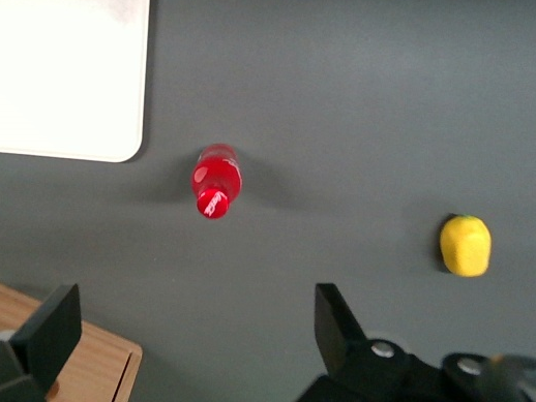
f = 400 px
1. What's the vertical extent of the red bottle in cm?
It stands 18.2 centimeters high.
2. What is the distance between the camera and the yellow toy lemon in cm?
The depth is 48.6 centimeters.
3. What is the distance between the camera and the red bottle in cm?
36.3 centimeters from the camera.
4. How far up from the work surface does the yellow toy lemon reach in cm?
It stands 4.3 centimeters high.
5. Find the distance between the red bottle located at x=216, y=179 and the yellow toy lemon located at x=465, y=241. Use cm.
About 33.9 centimeters.
